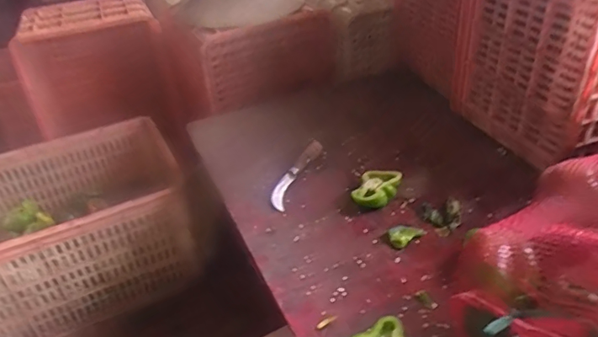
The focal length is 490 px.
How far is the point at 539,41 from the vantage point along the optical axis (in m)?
0.796

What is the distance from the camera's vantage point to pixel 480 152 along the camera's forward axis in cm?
97.6

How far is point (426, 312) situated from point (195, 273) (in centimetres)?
71.7

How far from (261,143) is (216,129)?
228mm

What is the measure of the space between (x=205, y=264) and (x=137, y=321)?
217mm

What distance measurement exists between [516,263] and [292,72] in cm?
106.5

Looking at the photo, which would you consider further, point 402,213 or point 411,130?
point 411,130

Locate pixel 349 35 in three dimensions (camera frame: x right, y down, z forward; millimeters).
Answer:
(144, -378, 1395)

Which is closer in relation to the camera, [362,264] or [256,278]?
[362,264]

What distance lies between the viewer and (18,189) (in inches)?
63.75

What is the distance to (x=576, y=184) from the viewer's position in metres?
0.525

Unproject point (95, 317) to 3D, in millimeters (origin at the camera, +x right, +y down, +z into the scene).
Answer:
(-532, 388, 1262)

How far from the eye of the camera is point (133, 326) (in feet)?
3.868

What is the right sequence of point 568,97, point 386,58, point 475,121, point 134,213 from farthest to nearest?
1. point 386,58
2. point 134,213
3. point 475,121
4. point 568,97

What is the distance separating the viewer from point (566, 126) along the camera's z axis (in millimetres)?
777

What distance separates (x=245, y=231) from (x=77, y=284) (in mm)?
623

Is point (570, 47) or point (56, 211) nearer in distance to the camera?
point (570, 47)

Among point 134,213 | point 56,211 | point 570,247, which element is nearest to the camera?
point 570,247

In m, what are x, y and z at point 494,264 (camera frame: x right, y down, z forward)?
(0.199, 0.097, 0.496)

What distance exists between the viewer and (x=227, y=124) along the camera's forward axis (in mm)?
1276

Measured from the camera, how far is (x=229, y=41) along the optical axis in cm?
151.5

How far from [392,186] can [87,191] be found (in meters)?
1.273

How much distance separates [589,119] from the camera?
0.767 metres
